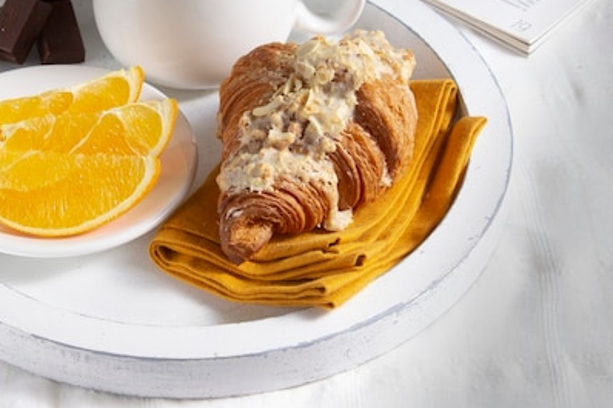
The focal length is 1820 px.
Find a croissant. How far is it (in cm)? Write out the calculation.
Position in the image: (310, 136)
Edge pixels: (221, 237), (390, 46)
Size in the image = √((390 - 221)² + (237 - 46)²) = 255 px
True size ≈ 11.1 cm
Depth = focal length × true size / size in the image = 1820 × 11.1 / 255 = 79.2 cm
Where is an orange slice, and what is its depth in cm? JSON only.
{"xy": [60, 188], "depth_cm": 79.1}
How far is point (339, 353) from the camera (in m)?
0.752
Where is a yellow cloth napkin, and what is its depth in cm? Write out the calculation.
Position in the image: (325, 250)
Edge pixels: (184, 280), (482, 123)
Size in the image = √((482 - 184)² + (280 - 123)²) = 337 px
True size ≈ 14.6 cm
Depth = focal length × true size / size in the image = 1820 × 14.6 / 337 = 78.8 cm
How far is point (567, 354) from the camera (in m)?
0.776
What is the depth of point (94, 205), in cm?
78.7
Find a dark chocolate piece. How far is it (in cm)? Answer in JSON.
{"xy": [17, 26], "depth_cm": 89.7}
